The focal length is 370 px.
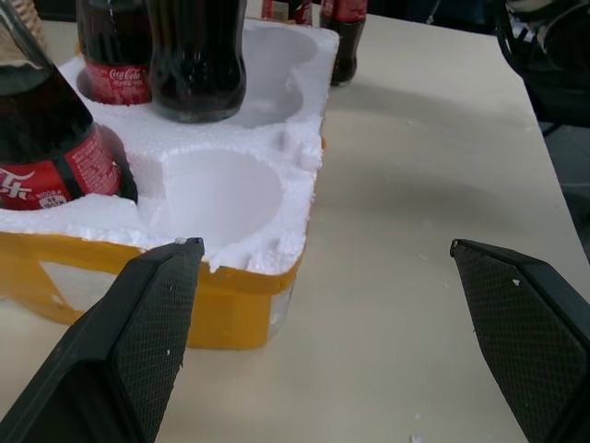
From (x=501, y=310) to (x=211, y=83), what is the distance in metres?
0.175

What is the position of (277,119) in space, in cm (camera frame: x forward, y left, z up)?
(23.1, 1.1, 6.5)

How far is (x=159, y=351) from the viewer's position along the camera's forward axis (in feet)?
0.234

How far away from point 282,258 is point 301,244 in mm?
10

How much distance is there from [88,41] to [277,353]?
0.685 ft

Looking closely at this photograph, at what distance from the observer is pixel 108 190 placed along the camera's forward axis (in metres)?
0.180

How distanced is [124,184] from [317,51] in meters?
0.176

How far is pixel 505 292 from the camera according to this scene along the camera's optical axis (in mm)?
76

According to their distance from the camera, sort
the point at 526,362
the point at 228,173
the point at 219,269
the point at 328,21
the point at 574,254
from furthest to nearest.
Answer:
the point at 328,21
the point at 574,254
the point at 228,173
the point at 219,269
the point at 526,362

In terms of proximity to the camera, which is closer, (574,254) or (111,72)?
(111,72)

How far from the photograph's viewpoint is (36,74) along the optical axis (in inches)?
5.47

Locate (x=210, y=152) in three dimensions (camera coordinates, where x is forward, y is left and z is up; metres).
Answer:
(0.194, 0.045, 0.037)

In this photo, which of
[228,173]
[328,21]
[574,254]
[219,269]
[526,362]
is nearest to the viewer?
[526,362]

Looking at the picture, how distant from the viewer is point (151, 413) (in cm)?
6.8

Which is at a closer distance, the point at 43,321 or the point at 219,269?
the point at 219,269

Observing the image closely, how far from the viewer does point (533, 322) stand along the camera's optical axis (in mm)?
68

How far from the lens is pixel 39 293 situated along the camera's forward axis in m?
0.179

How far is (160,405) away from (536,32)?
1.071 ft

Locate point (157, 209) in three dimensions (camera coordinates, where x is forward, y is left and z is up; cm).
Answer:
(18.6, 7.0, 0.7)

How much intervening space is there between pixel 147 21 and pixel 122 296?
0.633ft

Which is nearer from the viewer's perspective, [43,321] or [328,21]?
[43,321]

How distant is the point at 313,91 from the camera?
0.233 m

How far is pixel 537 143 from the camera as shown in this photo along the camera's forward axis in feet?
1.332
